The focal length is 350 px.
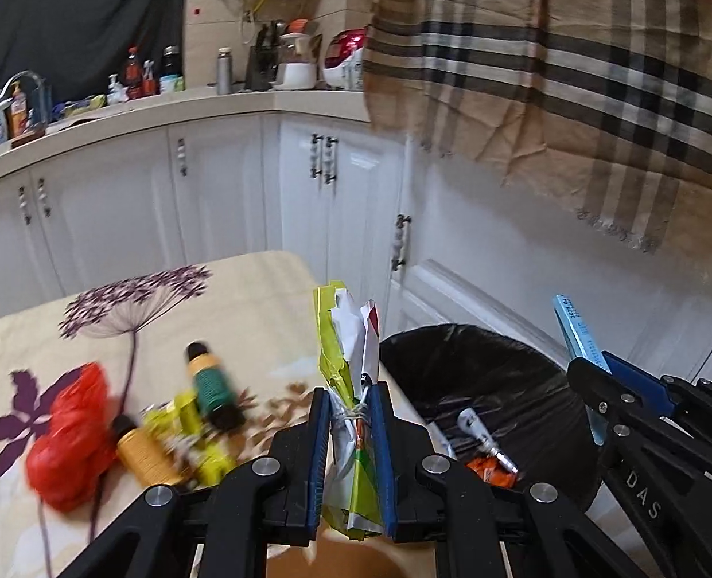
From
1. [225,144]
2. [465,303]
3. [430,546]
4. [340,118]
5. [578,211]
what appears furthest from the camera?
[225,144]

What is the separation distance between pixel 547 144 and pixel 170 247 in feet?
3.460

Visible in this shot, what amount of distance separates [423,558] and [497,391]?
0.311 m

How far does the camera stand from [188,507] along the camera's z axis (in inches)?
2.46

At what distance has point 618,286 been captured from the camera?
0.355 meters

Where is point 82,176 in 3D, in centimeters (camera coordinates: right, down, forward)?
(-76.2, -33.2, 72.9)

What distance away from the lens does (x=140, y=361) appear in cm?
23.4

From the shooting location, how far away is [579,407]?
0.308 metres

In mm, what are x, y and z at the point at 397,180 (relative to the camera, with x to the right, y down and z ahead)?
(81, -210, 657)

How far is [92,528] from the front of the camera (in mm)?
119

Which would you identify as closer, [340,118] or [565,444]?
[565,444]

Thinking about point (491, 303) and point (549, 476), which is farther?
point (491, 303)

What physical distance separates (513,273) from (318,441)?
19.10 inches

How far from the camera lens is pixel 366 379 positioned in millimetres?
117

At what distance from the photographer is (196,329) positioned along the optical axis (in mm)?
269

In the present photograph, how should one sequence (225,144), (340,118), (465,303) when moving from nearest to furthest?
(465,303)
(340,118)
(225,144)

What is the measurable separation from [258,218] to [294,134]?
330mm

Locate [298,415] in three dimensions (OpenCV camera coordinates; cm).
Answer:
(-3.5, 7.8, 20.6)

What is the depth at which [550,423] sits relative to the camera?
12.91 inches

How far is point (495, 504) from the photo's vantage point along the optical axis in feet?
0.215

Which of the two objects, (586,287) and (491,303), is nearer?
(586,287)

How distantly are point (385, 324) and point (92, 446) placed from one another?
2.365 feet
